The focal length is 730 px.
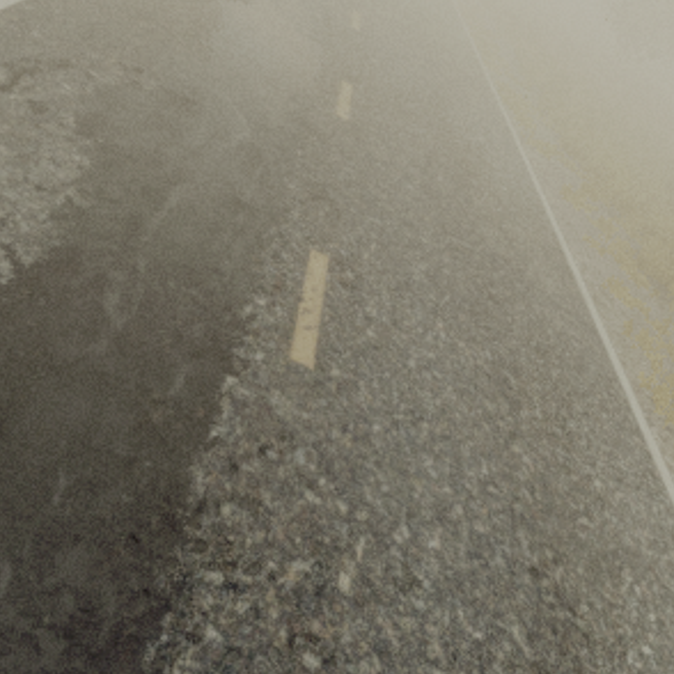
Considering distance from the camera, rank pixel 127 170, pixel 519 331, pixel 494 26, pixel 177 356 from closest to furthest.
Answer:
1. pixel 177 356
2. pixel 127 170
3. pixel 519 331
4. pixel 494 26

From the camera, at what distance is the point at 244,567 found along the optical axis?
380 cm

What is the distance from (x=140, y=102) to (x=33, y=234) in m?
2.56

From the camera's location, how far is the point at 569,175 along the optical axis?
13.9m

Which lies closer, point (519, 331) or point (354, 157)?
point (519, 331)

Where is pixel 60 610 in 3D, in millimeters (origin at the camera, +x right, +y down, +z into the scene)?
(-1069, 1046, 3296)

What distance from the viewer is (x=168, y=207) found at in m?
5.76

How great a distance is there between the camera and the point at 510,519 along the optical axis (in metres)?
5.01

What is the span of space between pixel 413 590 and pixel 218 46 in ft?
23.4

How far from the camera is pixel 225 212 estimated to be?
240 inches

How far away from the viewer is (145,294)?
16.1ft

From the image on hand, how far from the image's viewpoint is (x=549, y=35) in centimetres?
3045

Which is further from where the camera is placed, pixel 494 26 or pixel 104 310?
pixel 494 26

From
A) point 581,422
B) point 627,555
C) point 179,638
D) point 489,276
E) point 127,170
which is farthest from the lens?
point 489,276

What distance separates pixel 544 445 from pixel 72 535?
3.64 meters

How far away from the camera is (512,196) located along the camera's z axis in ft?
34.1

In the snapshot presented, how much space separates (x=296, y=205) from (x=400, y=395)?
2.29 metres

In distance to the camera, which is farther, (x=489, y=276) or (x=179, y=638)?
(x=489, y=276)

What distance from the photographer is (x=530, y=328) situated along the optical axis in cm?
735

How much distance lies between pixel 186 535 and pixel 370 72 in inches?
365

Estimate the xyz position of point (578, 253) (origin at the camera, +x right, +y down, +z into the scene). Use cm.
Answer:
(361, -125, 1051)

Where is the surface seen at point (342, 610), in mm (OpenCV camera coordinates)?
(56, 1300, 3892)

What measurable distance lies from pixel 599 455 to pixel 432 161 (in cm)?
484
